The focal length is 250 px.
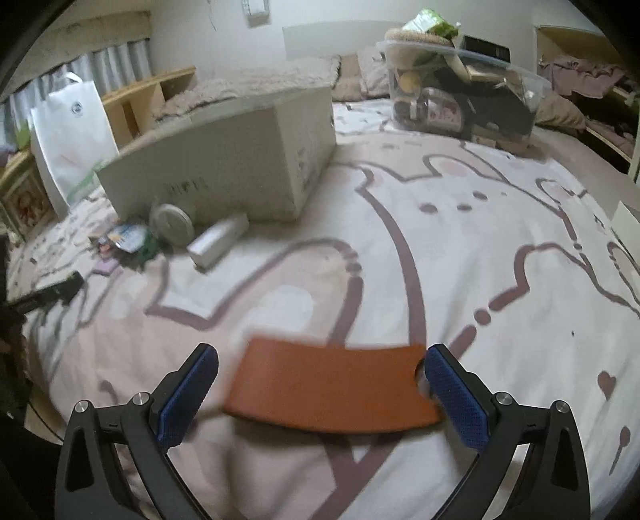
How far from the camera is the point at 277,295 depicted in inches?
6.83

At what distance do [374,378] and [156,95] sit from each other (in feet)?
4.688

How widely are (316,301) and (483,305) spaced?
117 mm

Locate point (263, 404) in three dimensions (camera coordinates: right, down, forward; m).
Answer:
(-0.027, 0.059, 0.100)

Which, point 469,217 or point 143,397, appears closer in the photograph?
point 143,397

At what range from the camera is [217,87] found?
717mm

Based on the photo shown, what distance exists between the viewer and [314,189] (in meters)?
0.282

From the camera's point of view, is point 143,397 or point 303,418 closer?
point 143,397

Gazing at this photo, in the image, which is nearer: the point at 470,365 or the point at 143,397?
the point at 143,397

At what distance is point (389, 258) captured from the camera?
0.616ft

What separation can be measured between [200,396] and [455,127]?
0.576m

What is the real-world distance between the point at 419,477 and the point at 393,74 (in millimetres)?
669

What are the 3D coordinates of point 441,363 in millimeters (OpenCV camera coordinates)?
(51, 38, 92)

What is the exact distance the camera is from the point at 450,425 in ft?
0.317

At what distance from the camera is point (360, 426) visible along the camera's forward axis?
97 millimetres

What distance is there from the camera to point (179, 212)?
0.212m

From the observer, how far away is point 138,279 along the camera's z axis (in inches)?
8.13
